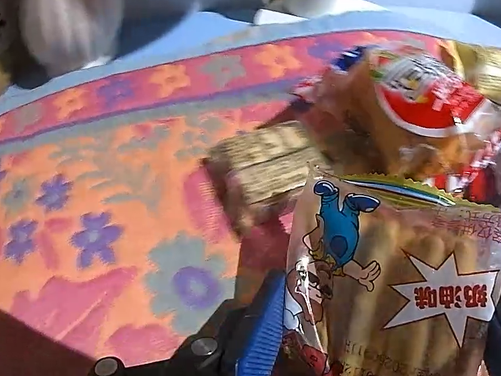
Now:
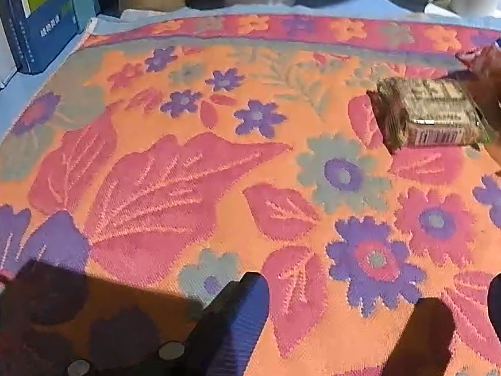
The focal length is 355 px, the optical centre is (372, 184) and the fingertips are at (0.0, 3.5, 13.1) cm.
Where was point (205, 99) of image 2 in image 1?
[41, 228]
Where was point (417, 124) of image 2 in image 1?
[258, 202]
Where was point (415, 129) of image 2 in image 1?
[257, 207]
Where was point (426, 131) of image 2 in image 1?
[269, 206]
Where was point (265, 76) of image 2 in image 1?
[90, 175]
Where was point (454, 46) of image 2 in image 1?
[291, 66]
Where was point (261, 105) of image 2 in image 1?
[94, 219]
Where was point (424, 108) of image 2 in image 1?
[263, 177]
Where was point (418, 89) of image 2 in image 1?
[253, 151]
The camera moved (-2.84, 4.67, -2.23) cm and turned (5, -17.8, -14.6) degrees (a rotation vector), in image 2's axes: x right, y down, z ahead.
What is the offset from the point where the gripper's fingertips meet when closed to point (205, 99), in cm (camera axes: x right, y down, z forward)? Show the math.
Same point in image 1: (41, 228)
Lens distortion: large, but it has little effect on this depth
Corrected for the turn = (41, 228) rotated by (-5, 17.8, 14.6) degrees = (200, 191)
Disparity in y = 191 − 99 = 92 px
Pixels from centre = 191 − 184 = 7 px
Depth = (focal length × move down − pixels from centre × move ahead) / disparity = (355 × 4.67 − 7 × (-2.23)) / 92 = (1657.85 − (-15.61)) / 92 = 1673.46 / 92 = 18.2 cm
Right of the camera ≈ -9.5 cm
Down from the camera ≈ -4.9 cm
From the fingertips = (right, down, depth) − fingertips = (-9.5, -4.9, 18.2) − (0.0, 3.5, 13.1) = (-9.5, -8.4, 5.1) cm
Between the fingers? no
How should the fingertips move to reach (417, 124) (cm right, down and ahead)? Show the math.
Same point in image 1: (258, 202)
Lens distortion: small
Corrected for the turn = (258, 202) rotated by (-5, 17.8, 14.6) degrees = (366, 217)
Disparity in y = 217 − 124 = 93 px
Pixels from centre = 217 − 184 = 33 px
Depth = (focal length × move down − pixels from centre × move ahead) / disparity = (355 × 4.67 − 33 × (-2.23)) / 93 = (1657.85 − (-73.59)) / 93 = 1731.44 / 93 = 18.6 cm
Right of the camera = (x − centre x) × depth / focal length = (417 − 372) × 18.6 / 355 = 2.4 cm
Down from the camera = (y − centre y) × depth / focal length = (124 − 184) × 18.6 / 355 = -3.1 cm
From the fingertips = (right, down, depth) − fingertips = (2.4, -3.1, 18.6) − (0.0, 3.5, 13.1) = (2.4, -6.6, 5.5) cm
Between the fingers? no
